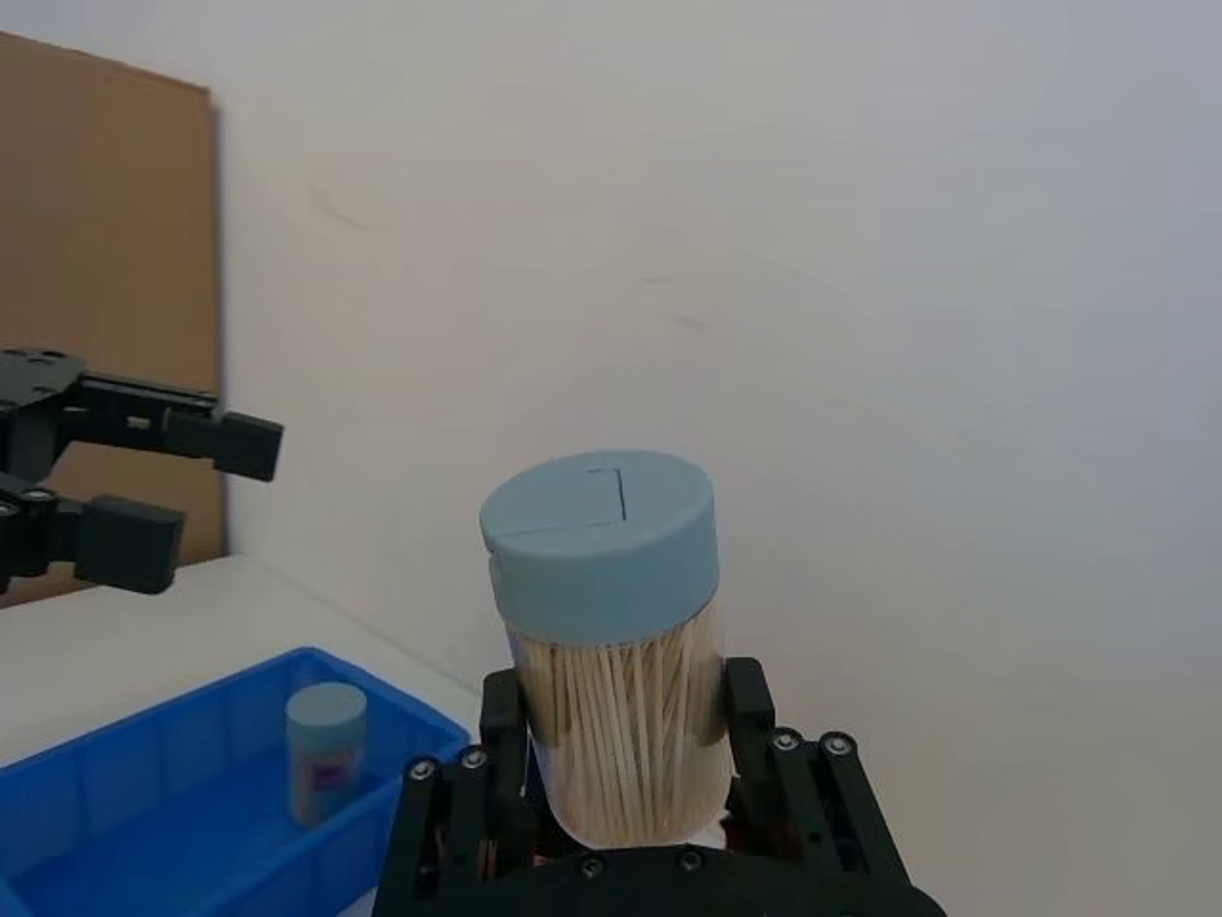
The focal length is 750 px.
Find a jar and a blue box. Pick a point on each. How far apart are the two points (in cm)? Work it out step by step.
Jar: at (600, 539), depth ~ 13.1 cm
Blue box: at (155, 816), depth ~ 48.0 cm
Gap across the image ~ 36.2 cm
Depth gap = 48.0 - 13.1 = 34.9 cm
Distance = sqrt(gap across the image**2 + depth gap**2) = sqrt(36.2**2 + 34.9**2) = 50.3 cm
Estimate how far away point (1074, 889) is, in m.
0.387
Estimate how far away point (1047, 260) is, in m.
0.357
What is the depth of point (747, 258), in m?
0.452
